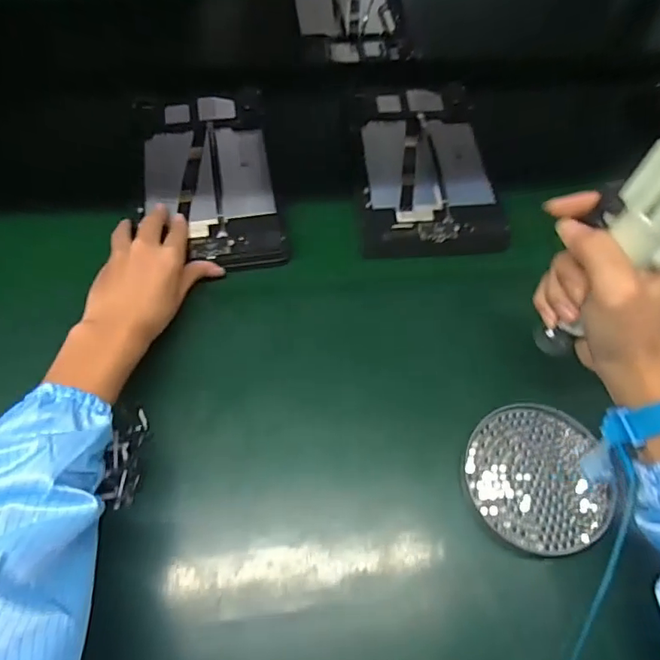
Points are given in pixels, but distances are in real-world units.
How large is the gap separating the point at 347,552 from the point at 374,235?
29.6 centimetres

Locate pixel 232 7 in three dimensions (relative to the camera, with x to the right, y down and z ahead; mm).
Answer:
(-180, -595, 946)

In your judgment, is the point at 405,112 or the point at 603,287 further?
the point at 405,112

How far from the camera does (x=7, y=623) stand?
24.4 centimetres

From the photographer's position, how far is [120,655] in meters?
0.37

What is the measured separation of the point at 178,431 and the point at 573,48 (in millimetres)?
1078

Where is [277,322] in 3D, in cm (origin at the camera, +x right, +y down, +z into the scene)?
(-5.0, -0.7, 49.1)

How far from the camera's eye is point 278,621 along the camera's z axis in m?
0.38

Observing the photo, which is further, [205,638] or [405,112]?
[405,112]

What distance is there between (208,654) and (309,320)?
27.6cm

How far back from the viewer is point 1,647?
23.8cm

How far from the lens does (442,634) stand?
1.226 feet

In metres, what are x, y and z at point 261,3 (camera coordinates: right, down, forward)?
(-0.128, -0.611, 0.959)

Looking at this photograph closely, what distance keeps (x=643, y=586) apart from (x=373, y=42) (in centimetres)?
67.4

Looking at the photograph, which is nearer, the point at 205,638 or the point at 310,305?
the point at 205,638

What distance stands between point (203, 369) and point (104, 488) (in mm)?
122

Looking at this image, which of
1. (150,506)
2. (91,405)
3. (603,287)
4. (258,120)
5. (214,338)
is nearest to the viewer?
(603,287)

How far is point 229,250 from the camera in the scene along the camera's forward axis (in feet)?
1.68

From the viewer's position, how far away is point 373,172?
1.843 feet

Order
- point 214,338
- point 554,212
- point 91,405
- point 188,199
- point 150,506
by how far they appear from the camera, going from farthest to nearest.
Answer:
point 188,199 → point 214,338 → point 150,506 → point 91,405 → point 554,212

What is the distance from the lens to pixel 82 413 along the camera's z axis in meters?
0.35

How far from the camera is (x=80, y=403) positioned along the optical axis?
352 mm

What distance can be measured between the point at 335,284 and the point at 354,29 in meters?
0.41
